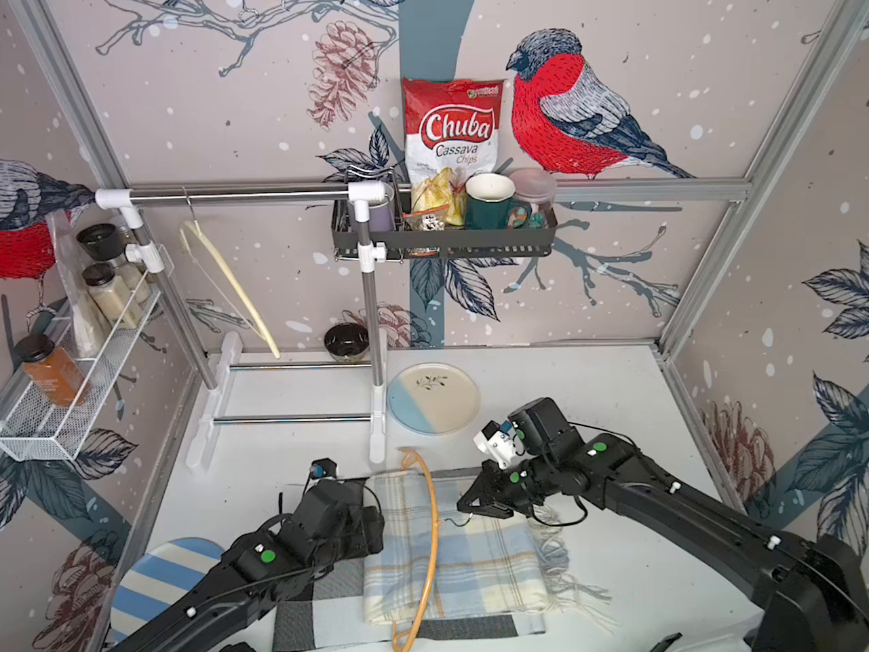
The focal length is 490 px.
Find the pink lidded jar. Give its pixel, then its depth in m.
(536, 187), 0.858 m
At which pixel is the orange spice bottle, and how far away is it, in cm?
(55, 371), 68.0 cm
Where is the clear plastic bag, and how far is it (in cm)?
(92, 338), 72.4 cm
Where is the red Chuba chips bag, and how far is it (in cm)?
(452, 127), 79.8 cm
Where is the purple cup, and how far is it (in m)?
(382, 216), 0.833 m
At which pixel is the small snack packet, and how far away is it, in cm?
(426, 219), 85.9 cm
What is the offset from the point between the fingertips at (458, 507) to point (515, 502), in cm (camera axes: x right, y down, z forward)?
7.2, -2.7, -8.0
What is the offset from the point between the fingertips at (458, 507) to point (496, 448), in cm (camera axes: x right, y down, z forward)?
5.8, -9.5, -0.9
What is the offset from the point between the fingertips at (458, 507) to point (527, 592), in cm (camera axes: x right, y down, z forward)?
11.4, 14.4, 2.4
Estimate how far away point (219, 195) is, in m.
0.754
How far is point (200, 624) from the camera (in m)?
0.485
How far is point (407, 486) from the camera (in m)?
0.926
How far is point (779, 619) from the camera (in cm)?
42.4
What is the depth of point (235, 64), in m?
0.813
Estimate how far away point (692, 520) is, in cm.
49.8
